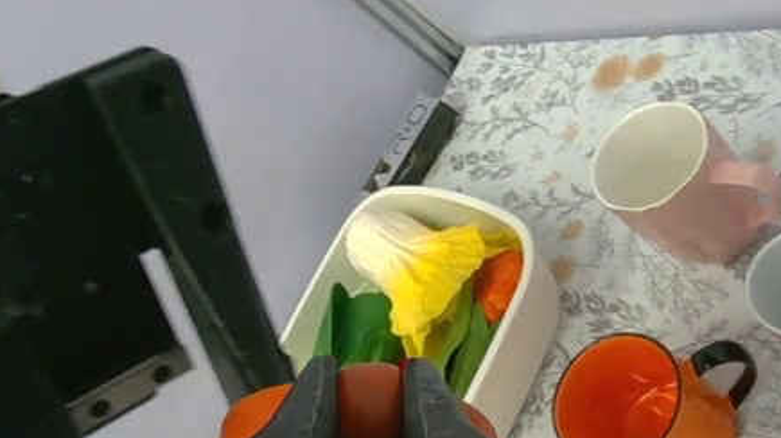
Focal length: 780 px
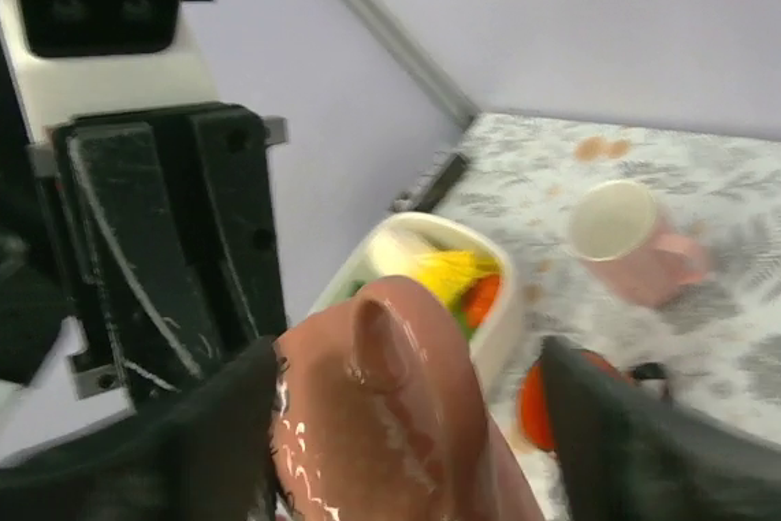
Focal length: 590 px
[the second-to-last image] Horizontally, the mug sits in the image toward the right.
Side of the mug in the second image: right.
